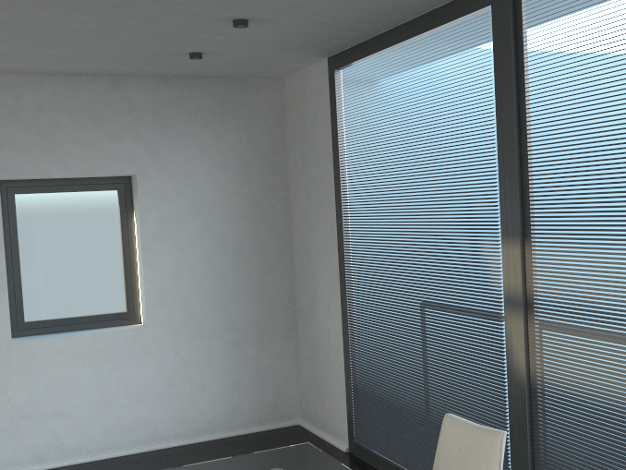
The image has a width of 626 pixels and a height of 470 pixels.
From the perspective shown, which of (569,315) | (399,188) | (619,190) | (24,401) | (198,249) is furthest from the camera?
(198,249)

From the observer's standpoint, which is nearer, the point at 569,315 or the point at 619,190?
the point at 619,190

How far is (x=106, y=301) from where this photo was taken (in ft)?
20.0

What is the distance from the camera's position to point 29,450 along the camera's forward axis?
5713 mm

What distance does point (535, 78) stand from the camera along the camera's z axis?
3.56 meters

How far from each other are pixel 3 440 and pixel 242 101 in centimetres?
293

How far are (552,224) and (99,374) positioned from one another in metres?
3.65

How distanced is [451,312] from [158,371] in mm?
2632

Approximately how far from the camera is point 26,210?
19.3ft

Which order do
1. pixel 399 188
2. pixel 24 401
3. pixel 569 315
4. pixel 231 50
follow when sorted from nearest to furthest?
pixel 569 315
pixel 399 188
pixel 231 50
pixel 24 401

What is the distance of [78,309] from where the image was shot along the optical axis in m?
6.03

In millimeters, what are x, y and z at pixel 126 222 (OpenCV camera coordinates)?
(-1373, -94, 6141)

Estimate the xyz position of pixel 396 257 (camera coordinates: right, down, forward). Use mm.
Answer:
(492, 130, 4793)

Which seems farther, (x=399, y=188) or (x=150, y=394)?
(x=150, y=394)

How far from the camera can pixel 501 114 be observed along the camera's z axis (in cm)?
376

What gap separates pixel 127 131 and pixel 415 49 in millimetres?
2404

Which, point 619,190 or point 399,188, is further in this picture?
point 399,188

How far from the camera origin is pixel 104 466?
5694mm

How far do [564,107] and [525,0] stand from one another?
0.55 meters

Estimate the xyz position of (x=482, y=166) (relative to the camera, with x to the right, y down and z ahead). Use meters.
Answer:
(0.83, -0.33, 3.96)

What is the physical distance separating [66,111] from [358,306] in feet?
7.97

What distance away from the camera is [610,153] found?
313 centimetres

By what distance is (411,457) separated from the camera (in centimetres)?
481
